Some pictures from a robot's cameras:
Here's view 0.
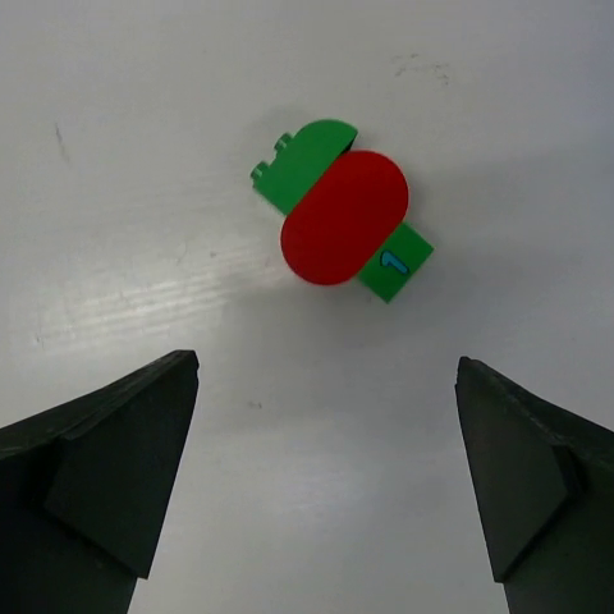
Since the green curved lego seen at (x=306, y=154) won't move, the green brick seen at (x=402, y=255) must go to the left in the image to meet it.
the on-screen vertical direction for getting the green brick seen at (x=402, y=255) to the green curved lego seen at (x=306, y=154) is up
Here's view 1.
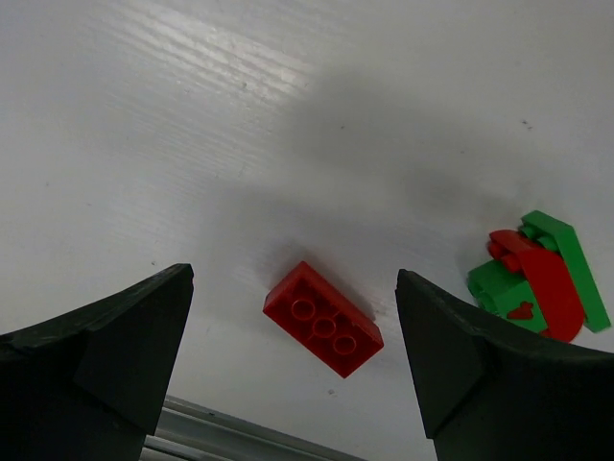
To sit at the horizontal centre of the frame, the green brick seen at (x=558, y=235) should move left.
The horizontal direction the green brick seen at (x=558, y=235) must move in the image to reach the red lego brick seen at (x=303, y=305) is left.
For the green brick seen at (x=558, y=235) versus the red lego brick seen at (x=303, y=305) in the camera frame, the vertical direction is up.
